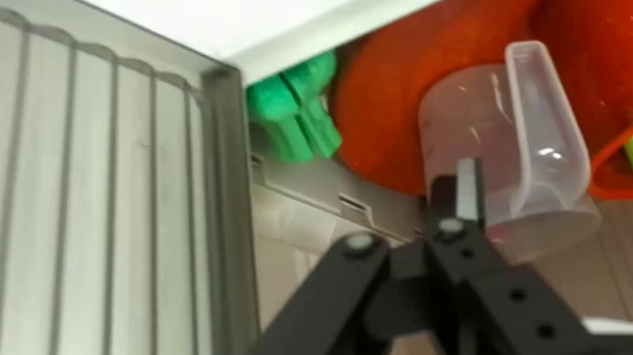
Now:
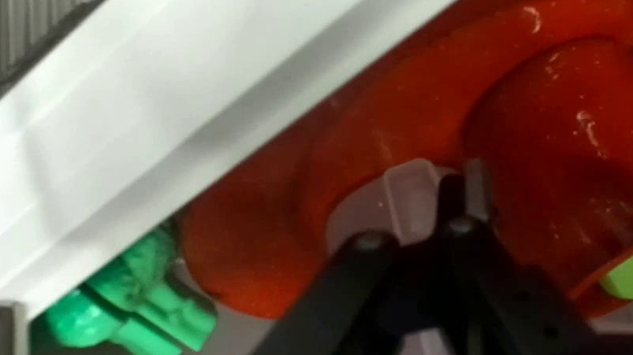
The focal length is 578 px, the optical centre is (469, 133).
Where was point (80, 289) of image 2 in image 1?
[279, 75]
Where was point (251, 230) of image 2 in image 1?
[385, 77]
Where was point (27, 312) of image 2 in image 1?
[245, 80]
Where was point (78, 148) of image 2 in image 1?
out of view
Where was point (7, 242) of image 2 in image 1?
[246, 23]
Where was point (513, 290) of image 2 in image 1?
on the gripper
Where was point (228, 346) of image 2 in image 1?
[321, 179]
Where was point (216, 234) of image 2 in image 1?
[367, 69]
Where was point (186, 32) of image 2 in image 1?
out of view
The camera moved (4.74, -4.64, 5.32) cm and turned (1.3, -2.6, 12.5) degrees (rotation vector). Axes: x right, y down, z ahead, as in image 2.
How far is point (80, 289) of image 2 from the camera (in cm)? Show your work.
In image 1: (279, 75)
Lens distortion: small
Corrected for the turn = (279, 75) rotated by (-1.3, 2.6, -12.5) degrees = (301, 128)
Disparity in x = 301 - 80 = 221 px
Pixels from centre = 301 - 469 = -168 px
Depth = (focal length · move right - pixels from centre · move ahead) / disparity = (578 · 4.74 - (-168) · 5.32) / 221 = (2739.72 - (-893.76)) / 221 = 3633.48 / 221 = 16.4 cm
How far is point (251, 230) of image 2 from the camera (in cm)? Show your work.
In image 1: (385, 77)
Lens distortion: small
Corrected for the turn = (385, 77) rotated by (-1.3, 2.6, -12.5) degrees = (403, 107)
Disparity in x = 403 - 251 = 152 px
Pixels from centre = 403 - 469 = -66 px
Depth = (focal length · move right - pixels from centre · move ahead) / disparity = (578 · 4.74 - (-66) · 5.32) / 152 = (2739.72 - (-351.12)) / 152 = 3090.84 / 152 = 20.3 cm
